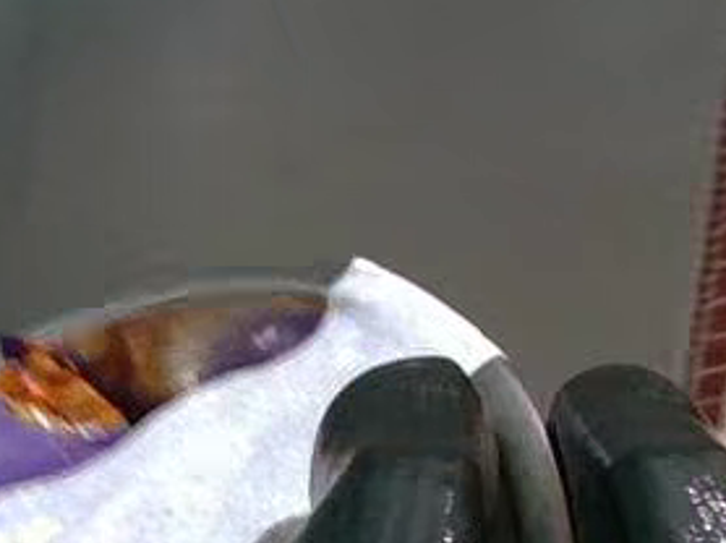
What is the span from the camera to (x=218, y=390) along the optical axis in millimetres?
133

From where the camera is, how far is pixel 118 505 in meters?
0.123

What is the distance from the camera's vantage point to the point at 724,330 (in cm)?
115.0

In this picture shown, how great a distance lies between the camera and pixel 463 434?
0.260 ft

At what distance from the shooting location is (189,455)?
0.410 feet

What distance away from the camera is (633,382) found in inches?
3.66

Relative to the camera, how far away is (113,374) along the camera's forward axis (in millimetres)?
159

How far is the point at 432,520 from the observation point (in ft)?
0.223

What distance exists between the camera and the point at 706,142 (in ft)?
1.710
